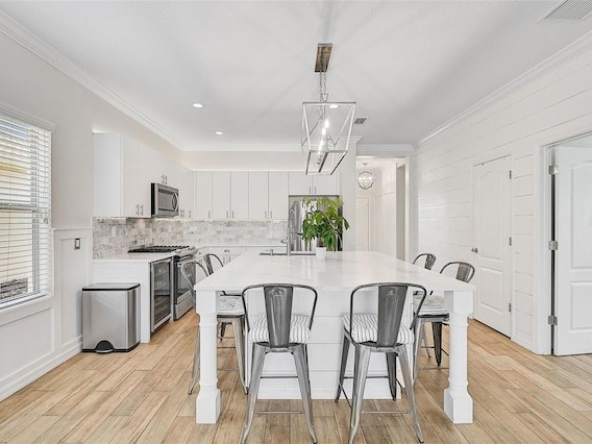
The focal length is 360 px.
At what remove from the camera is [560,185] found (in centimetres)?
346

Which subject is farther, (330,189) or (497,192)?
(330,189)

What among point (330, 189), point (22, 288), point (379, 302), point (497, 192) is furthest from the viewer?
point (330, 189)

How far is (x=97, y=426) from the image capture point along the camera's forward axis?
223cm

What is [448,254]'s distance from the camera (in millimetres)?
5487

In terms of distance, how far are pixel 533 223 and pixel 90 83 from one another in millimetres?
4623

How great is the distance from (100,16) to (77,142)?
4.61 ft

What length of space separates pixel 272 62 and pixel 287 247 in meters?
3.74

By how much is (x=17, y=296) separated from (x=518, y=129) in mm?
4858

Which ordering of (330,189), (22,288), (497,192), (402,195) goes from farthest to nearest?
(402,195) → (330,189) → (497,192) → (22,288)

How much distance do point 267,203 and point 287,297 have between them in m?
4.65

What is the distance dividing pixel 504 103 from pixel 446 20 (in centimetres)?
191

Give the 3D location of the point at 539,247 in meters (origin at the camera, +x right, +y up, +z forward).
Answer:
(2.35, -0.25, 3.54)

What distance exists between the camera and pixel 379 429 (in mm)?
2214

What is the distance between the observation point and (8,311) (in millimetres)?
2601

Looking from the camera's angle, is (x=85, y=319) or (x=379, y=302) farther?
(x=85, y=319)

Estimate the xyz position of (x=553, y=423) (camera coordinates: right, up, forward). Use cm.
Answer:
(161, -126, 229)

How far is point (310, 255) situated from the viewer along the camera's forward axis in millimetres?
4169

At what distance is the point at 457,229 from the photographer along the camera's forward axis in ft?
17.2

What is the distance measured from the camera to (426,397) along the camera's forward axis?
265cm

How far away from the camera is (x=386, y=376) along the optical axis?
2.62 meters

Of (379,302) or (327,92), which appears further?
(327,92)

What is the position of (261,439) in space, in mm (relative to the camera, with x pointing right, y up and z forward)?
(-204, -1267, 2122)
